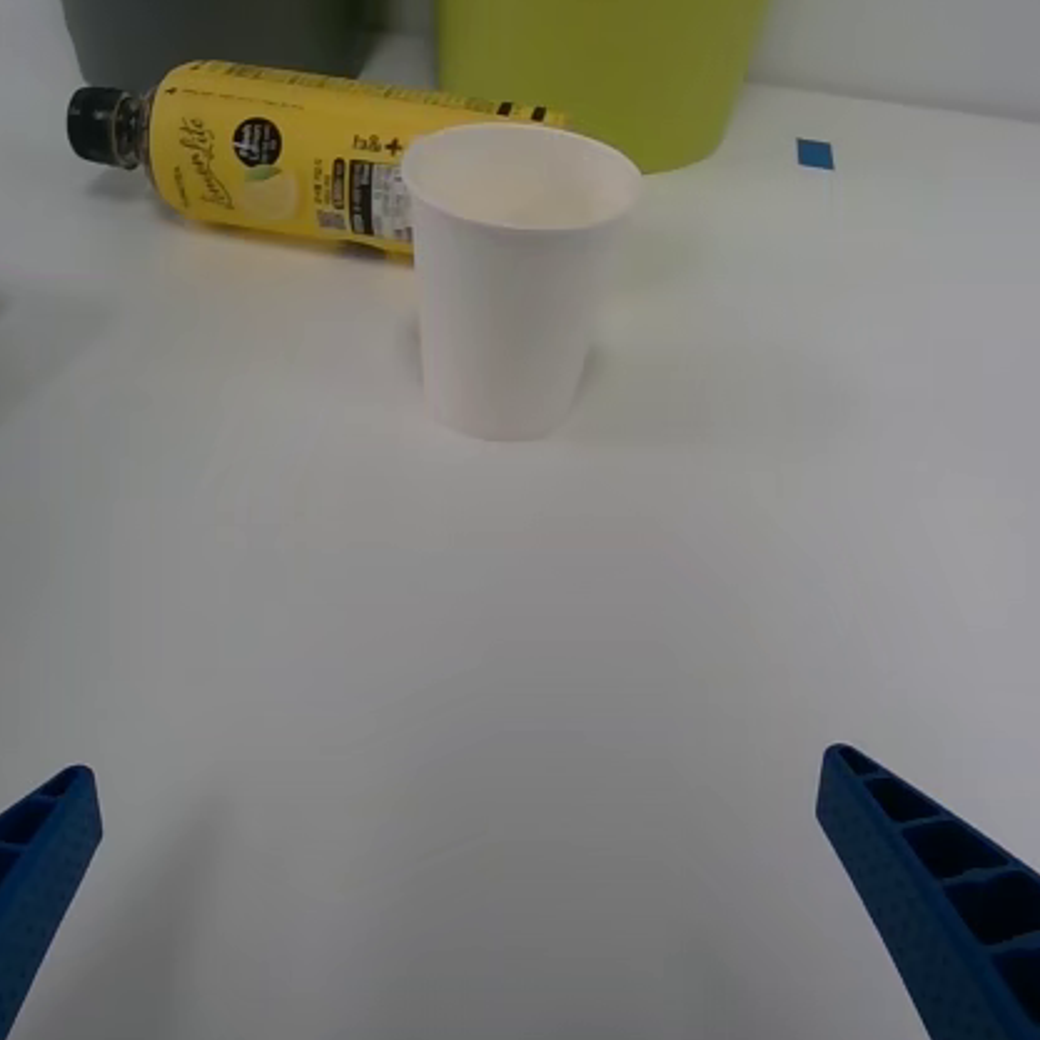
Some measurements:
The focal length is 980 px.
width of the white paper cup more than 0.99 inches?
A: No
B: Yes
B

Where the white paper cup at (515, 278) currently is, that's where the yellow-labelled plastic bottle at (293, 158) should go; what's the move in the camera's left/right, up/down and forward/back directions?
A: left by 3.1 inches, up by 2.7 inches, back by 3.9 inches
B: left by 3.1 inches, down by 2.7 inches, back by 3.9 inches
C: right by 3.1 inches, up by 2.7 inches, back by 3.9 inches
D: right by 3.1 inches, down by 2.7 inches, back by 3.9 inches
D

